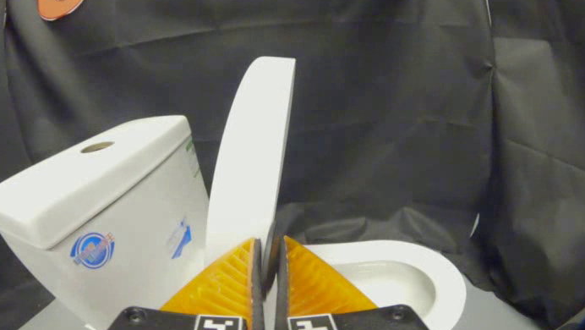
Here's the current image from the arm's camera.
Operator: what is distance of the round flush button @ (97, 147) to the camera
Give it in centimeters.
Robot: 29.3
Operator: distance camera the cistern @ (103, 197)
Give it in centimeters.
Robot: 21.2
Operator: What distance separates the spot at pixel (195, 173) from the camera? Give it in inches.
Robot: 19.1
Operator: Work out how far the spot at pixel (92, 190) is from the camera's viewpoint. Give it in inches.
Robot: 7.7
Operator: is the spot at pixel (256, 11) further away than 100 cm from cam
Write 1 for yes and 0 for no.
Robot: 0
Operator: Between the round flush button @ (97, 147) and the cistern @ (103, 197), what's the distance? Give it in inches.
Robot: 5.1
